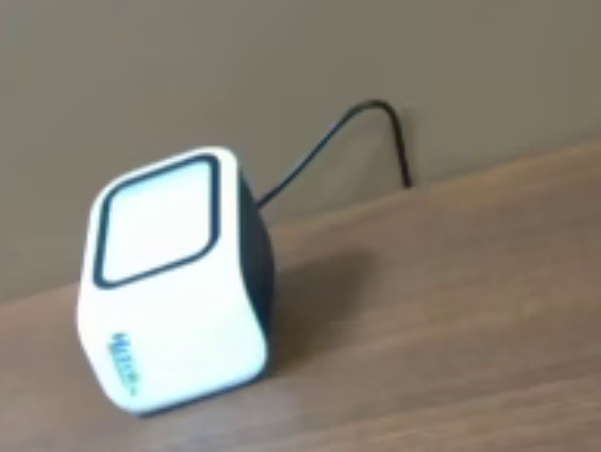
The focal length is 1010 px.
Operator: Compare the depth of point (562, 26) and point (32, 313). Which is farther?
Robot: point (32, 313)
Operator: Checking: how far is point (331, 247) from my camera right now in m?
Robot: 0.614
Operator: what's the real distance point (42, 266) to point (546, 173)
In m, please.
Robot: 0.362
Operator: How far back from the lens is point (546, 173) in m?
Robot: 0.588
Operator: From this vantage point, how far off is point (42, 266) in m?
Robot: 0.736
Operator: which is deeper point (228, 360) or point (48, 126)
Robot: point (48, 126)
